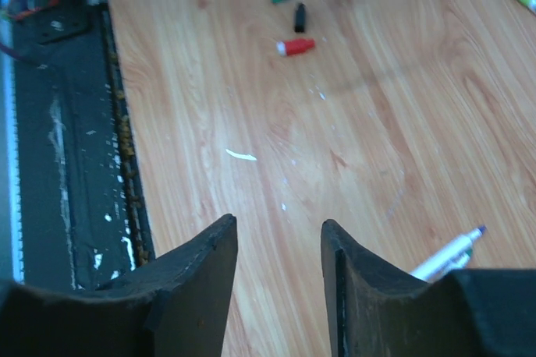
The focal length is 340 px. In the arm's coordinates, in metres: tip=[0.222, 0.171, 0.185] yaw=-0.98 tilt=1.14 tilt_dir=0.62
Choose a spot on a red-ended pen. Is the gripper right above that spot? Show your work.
Red-ended pen: at (289, 47)
Where the gripper would land: (300, 252)
Offset right in the picture: about -0.010 m
Offset up in the picture: about 0.220 m
Picture right, in the arm's axes = (cos(yaw), sin(yaw)) = (cos(-0.98), sin(-0.98)) = (0.557, -0.830)
Picture up, in the arm's axes = (-sin(yaw), cos(yaw)) = (0.830, 0.557)
Move = offset right * picture right + offset up * picture up = -0.010 * (0.557, -0.830) + 0.220 * (0.830, 0.557) = (0.177, 0.131) m
Goal = tip + move = (0.222, 0.171) + (0.177, 0.131) = (0.399, 0.302) m
Length of the move = sqrt(0.177^2 + 0.131^2) = 0.220 m
Lined up (within 0.02 m)? 0.220 >= 0.02, so no
